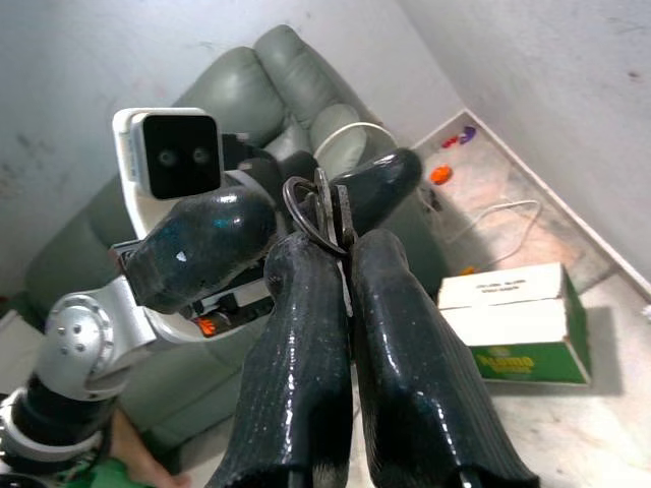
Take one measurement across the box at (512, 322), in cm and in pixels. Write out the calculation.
Physical span ≈ 22.7 cm
Edges: (508, 269), (518, 380)
Span in pixels = √((518 - 508)² + (380 - 269)²) = 111 px
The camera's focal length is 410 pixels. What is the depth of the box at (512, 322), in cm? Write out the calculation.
Distance = focal length × physical span / span in pixels = 410 × 22.7 / 111 = 83.8 cm
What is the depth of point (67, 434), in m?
0.27
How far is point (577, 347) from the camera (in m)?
0.76
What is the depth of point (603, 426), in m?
0.74
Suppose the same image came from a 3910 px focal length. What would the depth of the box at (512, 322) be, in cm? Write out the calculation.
Distance = focal length × physical span / span in pixels = 3910 × 22.7 / 111 = 799.6 cm
